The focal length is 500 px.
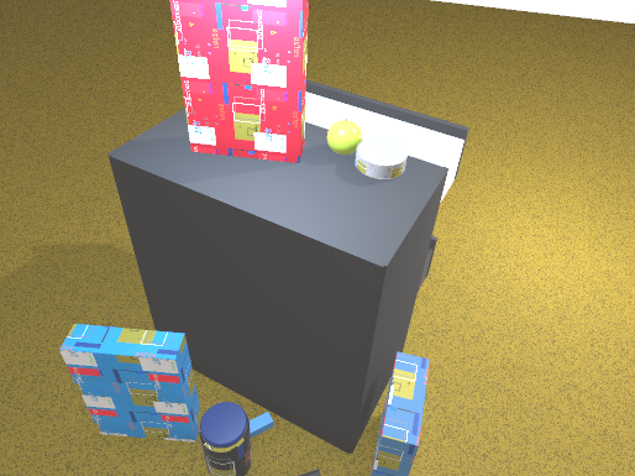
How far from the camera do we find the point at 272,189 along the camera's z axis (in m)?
0.790

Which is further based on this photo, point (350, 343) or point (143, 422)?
point (143, 422)

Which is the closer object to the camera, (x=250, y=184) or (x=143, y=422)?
(x=250, y=184)

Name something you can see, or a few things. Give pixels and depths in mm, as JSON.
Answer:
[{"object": "block", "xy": [261, 424], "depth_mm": 1059}, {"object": "box", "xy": [242, 57], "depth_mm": 734}, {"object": "can", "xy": [381, 157], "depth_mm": 808}]

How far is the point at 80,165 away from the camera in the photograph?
5.721ft

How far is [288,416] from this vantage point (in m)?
1.076

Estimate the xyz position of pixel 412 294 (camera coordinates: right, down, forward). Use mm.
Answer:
(189, 113, 1004)

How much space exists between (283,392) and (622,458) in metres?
0.726

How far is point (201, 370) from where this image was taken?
1.154 m

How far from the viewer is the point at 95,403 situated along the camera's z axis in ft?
3.202

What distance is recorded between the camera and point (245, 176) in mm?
814

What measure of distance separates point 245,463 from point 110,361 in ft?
1.041

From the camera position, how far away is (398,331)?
1.017m

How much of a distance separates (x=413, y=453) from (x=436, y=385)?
343 mm

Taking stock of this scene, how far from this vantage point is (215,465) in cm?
94.2

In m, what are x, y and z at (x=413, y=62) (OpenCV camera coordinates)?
(0.489, -0.896, 2.528)

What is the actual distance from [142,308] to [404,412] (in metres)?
0.741
